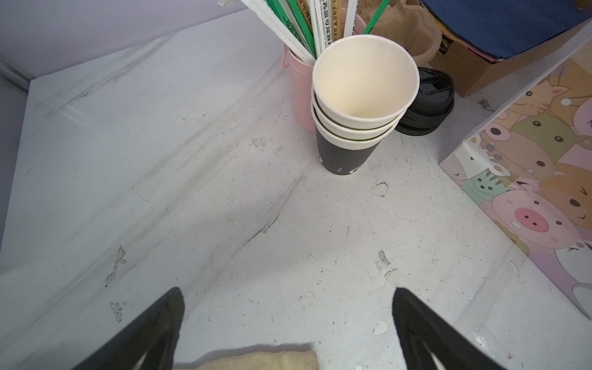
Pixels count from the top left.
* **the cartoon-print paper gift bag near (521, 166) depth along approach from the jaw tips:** 123 mm
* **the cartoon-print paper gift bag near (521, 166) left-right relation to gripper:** Right
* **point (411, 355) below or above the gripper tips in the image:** Below
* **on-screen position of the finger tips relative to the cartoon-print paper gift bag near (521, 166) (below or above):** Below
